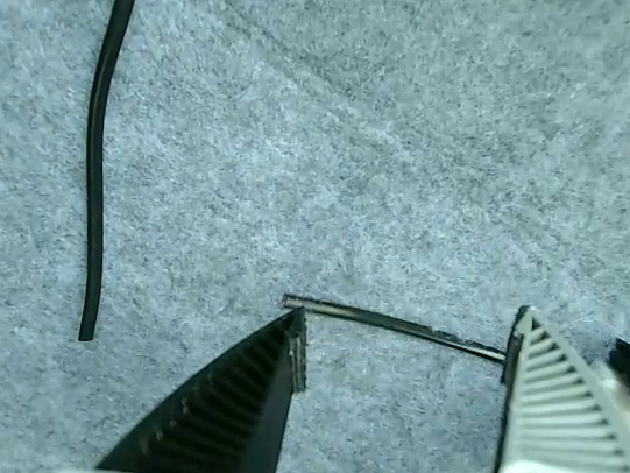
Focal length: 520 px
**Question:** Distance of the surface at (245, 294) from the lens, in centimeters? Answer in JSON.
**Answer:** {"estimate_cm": 20.3}

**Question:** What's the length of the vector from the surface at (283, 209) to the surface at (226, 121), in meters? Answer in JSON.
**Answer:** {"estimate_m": 0.035}

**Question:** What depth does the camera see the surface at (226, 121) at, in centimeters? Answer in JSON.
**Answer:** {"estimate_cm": 17.8}

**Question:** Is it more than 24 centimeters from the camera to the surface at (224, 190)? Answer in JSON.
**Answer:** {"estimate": false}

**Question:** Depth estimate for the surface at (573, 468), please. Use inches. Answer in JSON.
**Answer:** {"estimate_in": 3.0}

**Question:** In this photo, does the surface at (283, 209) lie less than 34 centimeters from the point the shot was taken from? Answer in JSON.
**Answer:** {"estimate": true}

